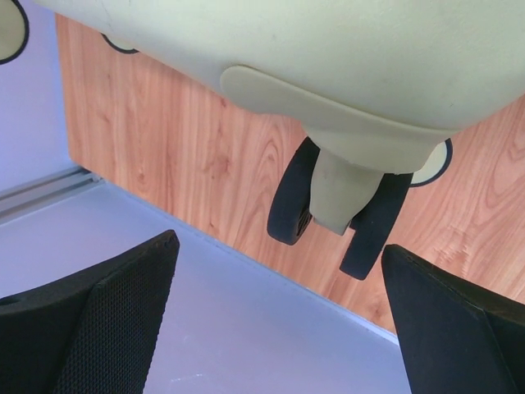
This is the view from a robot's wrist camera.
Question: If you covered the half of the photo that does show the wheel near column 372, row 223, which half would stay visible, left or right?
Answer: Left

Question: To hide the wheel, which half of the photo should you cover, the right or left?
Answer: Right

